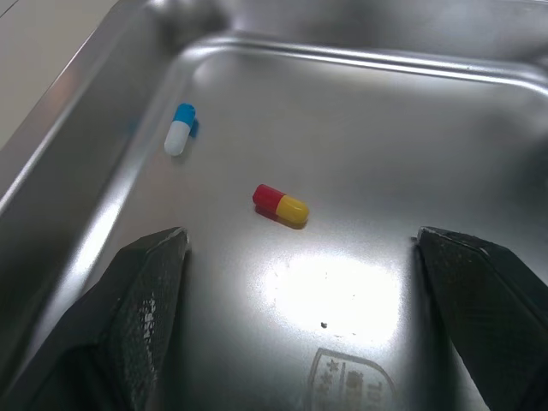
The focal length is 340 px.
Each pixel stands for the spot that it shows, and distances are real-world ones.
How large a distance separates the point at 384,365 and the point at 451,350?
1.7 cm

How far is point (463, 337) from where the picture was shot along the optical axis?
76mm

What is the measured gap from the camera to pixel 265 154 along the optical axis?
12.4 centimetres

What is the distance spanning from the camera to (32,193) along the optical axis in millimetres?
96

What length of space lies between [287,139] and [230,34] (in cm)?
6.0

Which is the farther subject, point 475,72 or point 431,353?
point 475,72

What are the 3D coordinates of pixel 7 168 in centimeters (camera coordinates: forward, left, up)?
(9.7, 8.0, 1.0)

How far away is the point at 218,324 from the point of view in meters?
0.095

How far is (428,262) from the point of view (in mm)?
92

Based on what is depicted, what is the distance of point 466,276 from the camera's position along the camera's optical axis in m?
0.076

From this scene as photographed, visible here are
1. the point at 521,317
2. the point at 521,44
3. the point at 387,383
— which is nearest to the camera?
the point at 521,317

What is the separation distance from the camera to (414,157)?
0.396ft

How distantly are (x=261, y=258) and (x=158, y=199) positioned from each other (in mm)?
42

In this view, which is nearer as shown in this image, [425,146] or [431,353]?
[431,353]

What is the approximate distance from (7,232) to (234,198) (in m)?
0.065

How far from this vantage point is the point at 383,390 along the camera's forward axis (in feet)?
0.276

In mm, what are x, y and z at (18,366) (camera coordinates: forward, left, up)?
(87, 69, -43)

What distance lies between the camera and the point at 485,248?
73 mm

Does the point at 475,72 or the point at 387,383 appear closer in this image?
the point at 387,383

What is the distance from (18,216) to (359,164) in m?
0.106

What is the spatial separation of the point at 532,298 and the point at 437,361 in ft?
0.121

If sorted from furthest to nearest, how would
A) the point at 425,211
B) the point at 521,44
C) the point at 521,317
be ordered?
the point at 521,44 → the point at 425,211 → the point at 521,317

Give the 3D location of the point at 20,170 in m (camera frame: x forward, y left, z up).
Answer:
(0.096, 0.075, 0.009)
